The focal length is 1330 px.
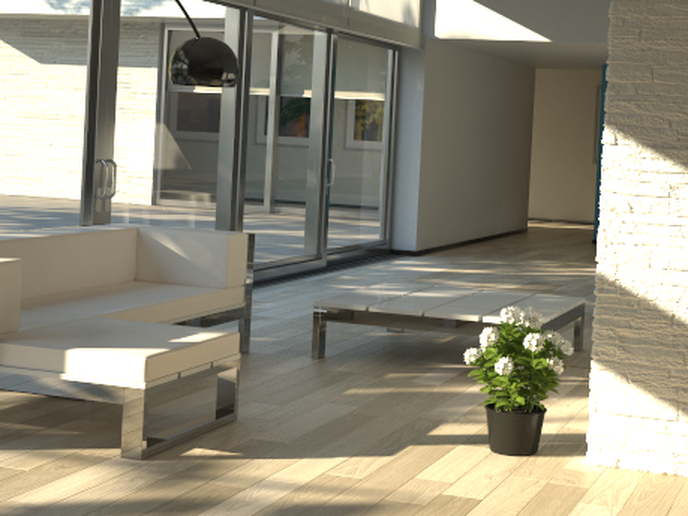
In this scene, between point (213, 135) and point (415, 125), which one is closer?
point (213, 135)

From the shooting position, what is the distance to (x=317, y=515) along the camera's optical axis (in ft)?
14.0

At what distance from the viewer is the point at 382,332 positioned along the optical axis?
8195mm

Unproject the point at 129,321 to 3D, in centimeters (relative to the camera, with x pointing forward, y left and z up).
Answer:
(567, 89, -26)

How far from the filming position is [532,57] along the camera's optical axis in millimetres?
15369

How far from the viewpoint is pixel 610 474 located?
492 cm

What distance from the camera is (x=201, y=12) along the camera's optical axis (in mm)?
9053

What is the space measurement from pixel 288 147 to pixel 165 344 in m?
5.79

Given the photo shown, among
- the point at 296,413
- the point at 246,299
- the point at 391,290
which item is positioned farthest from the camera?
the point at 391,290

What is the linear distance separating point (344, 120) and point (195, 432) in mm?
7159

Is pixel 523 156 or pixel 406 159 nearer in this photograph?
pixel 406 159

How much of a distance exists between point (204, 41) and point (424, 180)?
27.2 ft

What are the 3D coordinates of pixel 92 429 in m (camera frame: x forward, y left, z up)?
(5.33, 0.98, -0.66)

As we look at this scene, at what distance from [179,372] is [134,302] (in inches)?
49.8

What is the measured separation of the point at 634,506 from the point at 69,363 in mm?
2082

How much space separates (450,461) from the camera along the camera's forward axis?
5033 millimetres

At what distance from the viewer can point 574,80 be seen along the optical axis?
65.4ft

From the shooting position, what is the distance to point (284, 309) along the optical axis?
902cm

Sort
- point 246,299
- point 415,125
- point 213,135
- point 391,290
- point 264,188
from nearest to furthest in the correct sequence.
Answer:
point 246,299, point 391,290, point 213,135, point 264,188, point 415,125

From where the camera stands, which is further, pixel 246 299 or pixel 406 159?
pixel 406 159

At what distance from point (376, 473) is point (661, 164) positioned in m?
1.54

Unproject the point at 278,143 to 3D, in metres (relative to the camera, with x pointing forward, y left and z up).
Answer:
(10.61, 0.52, 0.92)

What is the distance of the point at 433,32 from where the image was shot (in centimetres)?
1315
